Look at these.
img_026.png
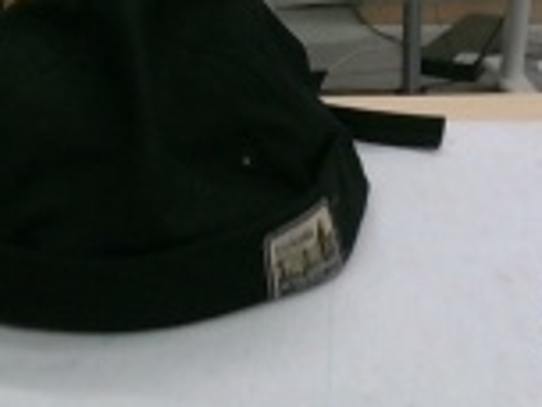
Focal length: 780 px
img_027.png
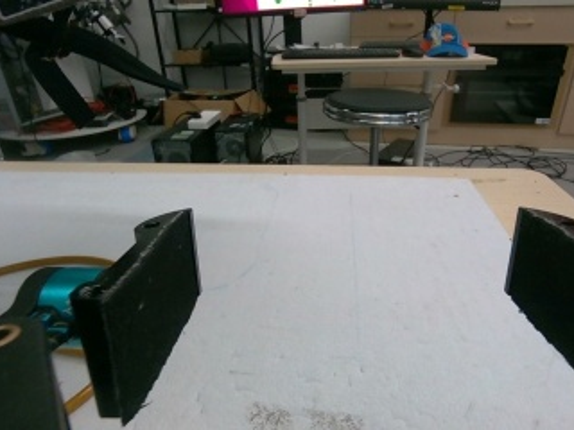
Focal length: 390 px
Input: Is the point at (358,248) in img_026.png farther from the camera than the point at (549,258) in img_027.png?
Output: Yes.
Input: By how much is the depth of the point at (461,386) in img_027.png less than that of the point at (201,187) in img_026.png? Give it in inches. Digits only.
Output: 3.9
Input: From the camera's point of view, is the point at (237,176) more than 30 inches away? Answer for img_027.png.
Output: No.
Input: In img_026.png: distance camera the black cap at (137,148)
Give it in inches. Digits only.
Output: 10.9
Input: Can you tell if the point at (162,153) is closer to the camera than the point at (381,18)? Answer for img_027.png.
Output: Yes.
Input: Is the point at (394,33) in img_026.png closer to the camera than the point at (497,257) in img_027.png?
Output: No.
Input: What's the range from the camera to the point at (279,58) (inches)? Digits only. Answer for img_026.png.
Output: 12.7
